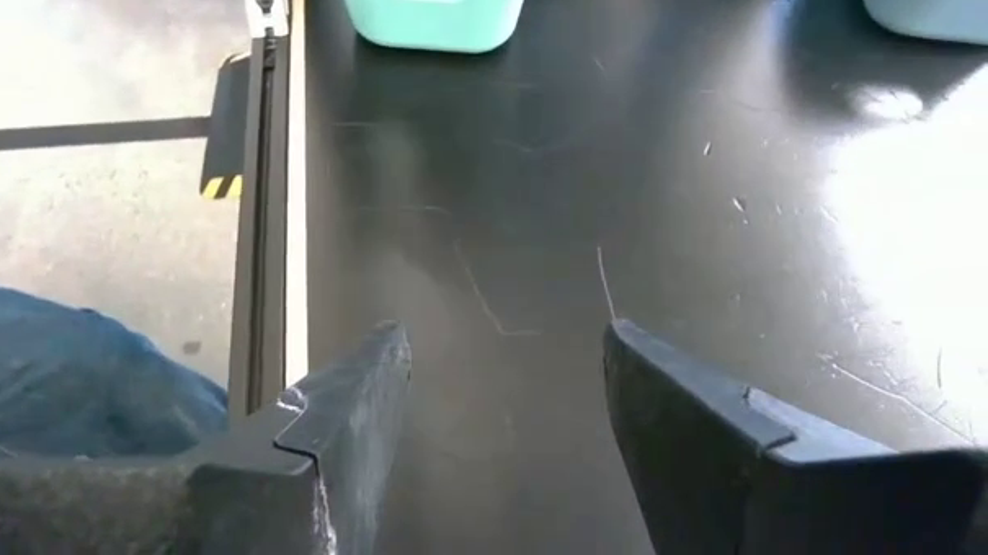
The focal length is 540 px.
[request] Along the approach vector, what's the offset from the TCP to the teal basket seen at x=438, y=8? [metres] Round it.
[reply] 0.19 m
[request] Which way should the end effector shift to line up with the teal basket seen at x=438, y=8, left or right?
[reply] left
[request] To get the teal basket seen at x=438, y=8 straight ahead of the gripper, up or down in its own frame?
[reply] up
